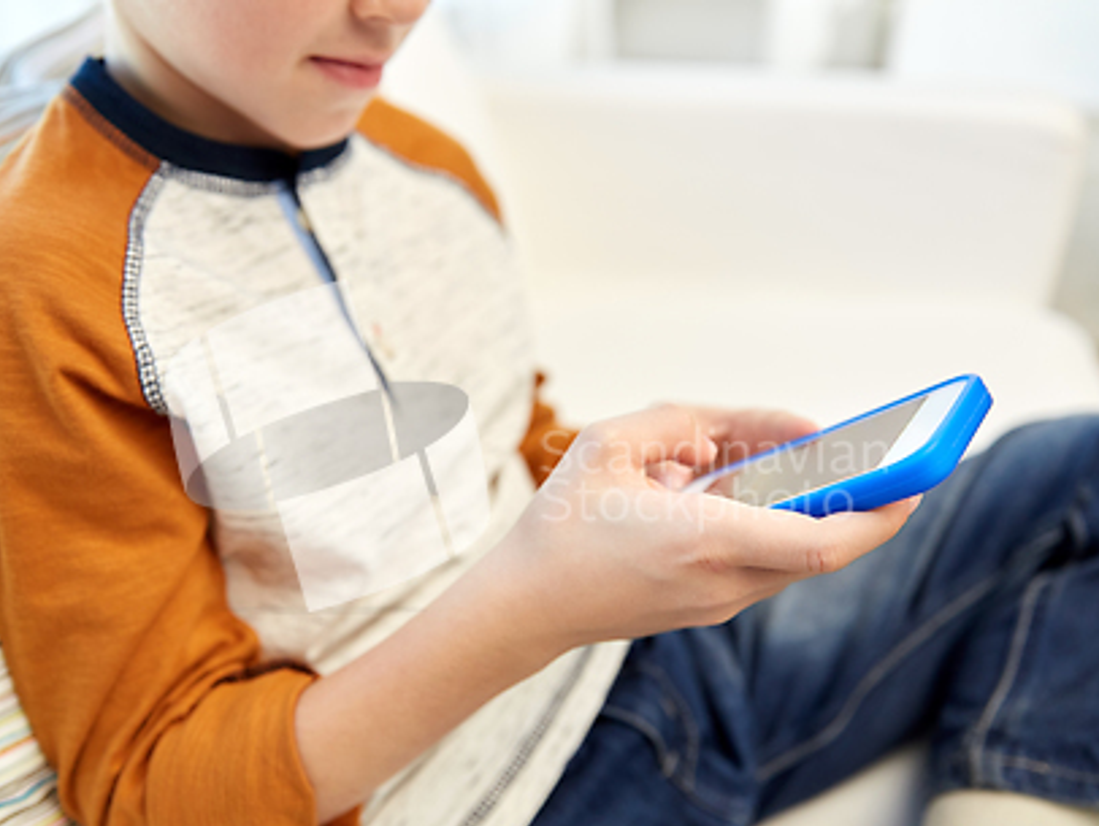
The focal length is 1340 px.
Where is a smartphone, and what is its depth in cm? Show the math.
Location: (862, 456)
Opposite edges: (683, 488), (986, 415)
Size in pixels = √((986 − 683)² + (488 − 415)²) = 312 px
True size ≈ 10.1 cm
Depth = focal length × true size / size in pixels = 1340 × 10.1 / 312 = 43.4 cm
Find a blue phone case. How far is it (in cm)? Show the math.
Location: (905, 469)
Opposite edges: (772, 507), (992, 404)
Size in pixels = √((992 − 772)² + (507 − 404)²) = 243 px
True size ≈ 7.4 cm
Depth = focal length × true size / size in pixels = 1340 × 7.4 / 243 = 40.8 cm
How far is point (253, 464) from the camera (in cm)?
51.9
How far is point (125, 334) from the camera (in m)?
0.49
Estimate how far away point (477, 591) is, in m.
0.48
